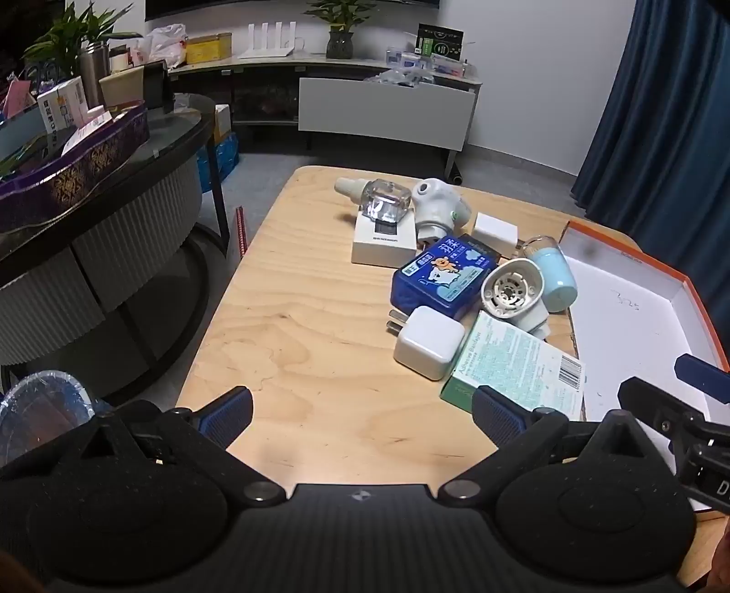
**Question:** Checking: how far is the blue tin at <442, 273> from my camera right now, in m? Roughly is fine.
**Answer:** about 0.27 metres

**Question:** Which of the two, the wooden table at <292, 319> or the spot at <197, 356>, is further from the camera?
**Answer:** the wooden table at <292, 319>

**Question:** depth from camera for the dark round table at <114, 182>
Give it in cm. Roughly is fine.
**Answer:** about 28 centimetres

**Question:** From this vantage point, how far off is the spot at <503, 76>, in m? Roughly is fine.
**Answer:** about 1.25 metres

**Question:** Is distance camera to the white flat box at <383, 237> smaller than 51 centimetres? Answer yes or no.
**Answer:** yes

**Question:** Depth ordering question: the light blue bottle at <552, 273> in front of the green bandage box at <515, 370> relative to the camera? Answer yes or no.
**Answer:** no

